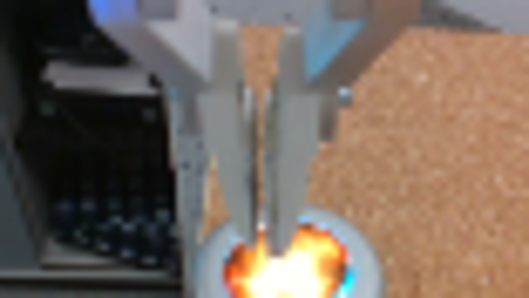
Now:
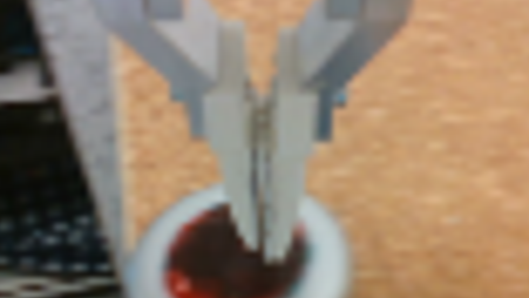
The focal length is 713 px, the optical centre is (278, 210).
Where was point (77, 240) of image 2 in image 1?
[153, 233]
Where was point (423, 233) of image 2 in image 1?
[461, 287]
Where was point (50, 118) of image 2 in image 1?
[152, 116]
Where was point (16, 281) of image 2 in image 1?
[90, 259]
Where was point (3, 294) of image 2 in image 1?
[74, 269]
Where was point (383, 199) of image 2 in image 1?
[431, 249]
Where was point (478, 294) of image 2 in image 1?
out of view
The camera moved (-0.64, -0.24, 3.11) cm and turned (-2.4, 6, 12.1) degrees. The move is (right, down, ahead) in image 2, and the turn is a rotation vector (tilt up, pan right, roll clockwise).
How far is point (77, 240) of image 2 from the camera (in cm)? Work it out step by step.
Same point in image 1: (153, 233)
Lens distortion: small
Without the rotation = (153, 233) rotated by (2.4, -6, -12.1) degrees = (80, 238)
Parallax in x = 80 - 77 = 3 px, too small to triangulate
Estimated depth ~ 159.9 cm
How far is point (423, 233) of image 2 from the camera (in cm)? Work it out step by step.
Same point in image 1: (461, 287)
Lens distortion: small
Without the rotation = (461, 287) rotated by (2.4, -6, -12.1) degrees = (392, 224)
Parallax in x = 392 - 423 = -31 px
Pixels from centre = 392 - 278 = 114 px
Depth = (focal length * move right - pixels from centre * move ahead) / parallax = (713 * (-0.64) - 114 * 3.11) / (-31) = (-456.32 - 354.54) / (-31) = -810.86 / (-31) = 26.2 cm
